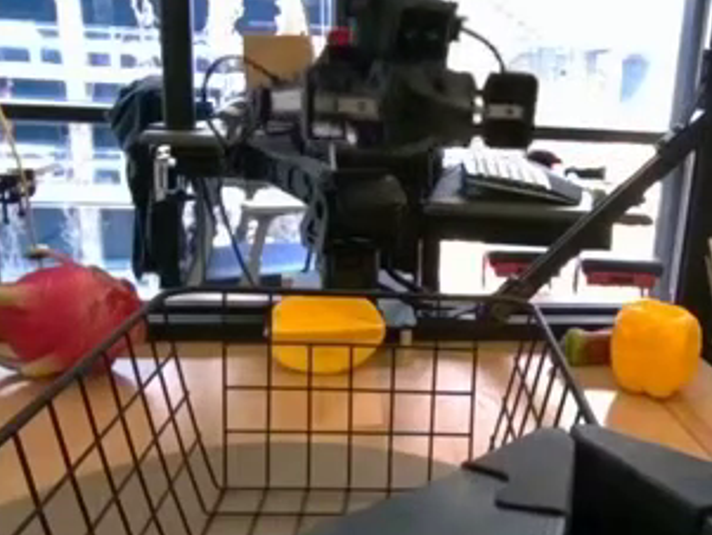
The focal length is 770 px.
Question: How far does the camera sit from the spot at pixel (649,370)? Give it in millimetres. Return JSON.
Answer: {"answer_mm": 620}

Question: Give the depth of the spot at pixel (74,176) relative to the camera. Give it in millimetres. Return JSON.
Answer: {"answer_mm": 3419}

Question: Tell me by how much the spot at pixel (382,311) is farther from the camera than the spot at pixel (682,379). Give it in millimetres. Return JSON.
Answer: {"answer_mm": 160}

Question: Please tell me whether the spot at pixel (322,117) or the spot at pixel (590,76) is farther from the camera. Return JSON.
Answer: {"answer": "spot at pixel (590,76)"}

